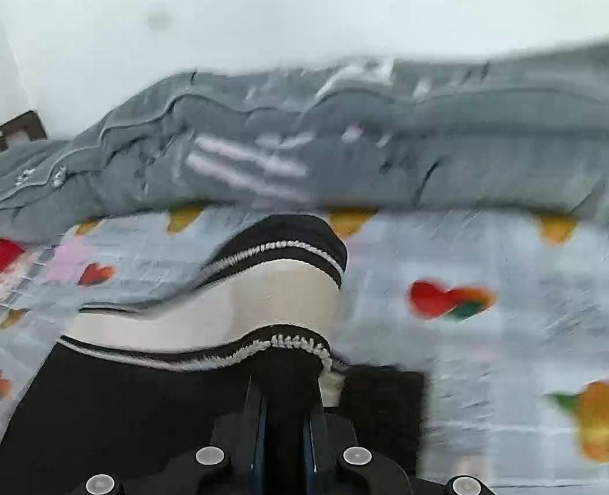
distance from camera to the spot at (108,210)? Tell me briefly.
The camera sees the spot at (108,210) at a depth of 0.615 metres.
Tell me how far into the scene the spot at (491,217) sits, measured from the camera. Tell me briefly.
The camera sees the spot at (491,217) at a depth of 0.365 metres.
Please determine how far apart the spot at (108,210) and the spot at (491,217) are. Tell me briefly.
A string stretched from the spot at (108,210) to the spot at (491,217) would measure 0.638 metres.
